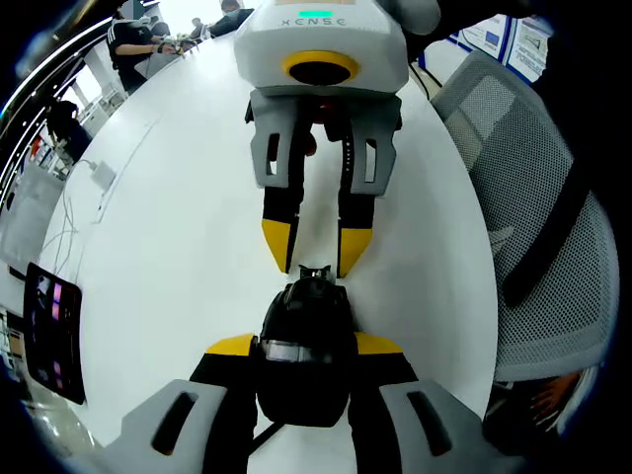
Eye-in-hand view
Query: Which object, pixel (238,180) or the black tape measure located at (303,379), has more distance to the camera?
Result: Pixel (238,180) is the farther one.
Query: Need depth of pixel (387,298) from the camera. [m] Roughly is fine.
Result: It's roughly 0.17m from the lens.
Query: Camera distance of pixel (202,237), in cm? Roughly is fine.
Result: Estimated at 20cm.
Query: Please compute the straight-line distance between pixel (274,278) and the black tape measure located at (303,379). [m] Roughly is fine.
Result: Around 0.11m.
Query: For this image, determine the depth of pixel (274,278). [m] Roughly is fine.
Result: It's 0.18m away.
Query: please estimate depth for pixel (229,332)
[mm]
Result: 161mm, roughly.
